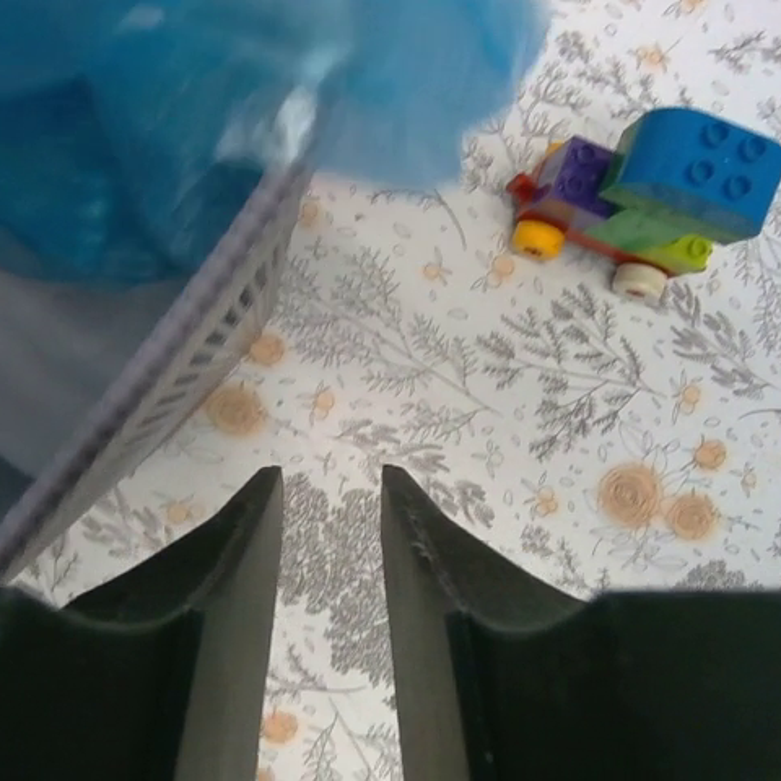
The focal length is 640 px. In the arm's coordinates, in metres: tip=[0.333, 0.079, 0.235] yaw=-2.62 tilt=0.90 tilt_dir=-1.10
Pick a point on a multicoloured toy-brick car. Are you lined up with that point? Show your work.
Multicoloured toy-brick car: at (689, 179)
Going straight down, the gripper lands at: (311, 439)
Offset right in the image ≈ 0.147 m
Offset up in the image ≈ 0.109 m
Image right, in the arm's axes = (cos(yaw), sin(yaw)) = (cos(-2.62), sin(-2.62)) = (-0.867, -0.498)
Image up, in the arm's axes = (-sin(yaw), cos(yaw)) = (0.498, -0.867)
Move = offset right × image right + offset up × image up = 0.147 × (-0.867, -0.498) + 0.109 × (0.498, -0.867) = (-0.073, -0.168) m
New position = tip + move = (0.333, 0.079) + (-0.073, -0.168) = (0.260, -0.089) m
Length of the move = √((-0.073)² + (-0.168)²) = 0.183 m
Lined up (within 0.02 m)? 0.183 ≥ 0.02, so no
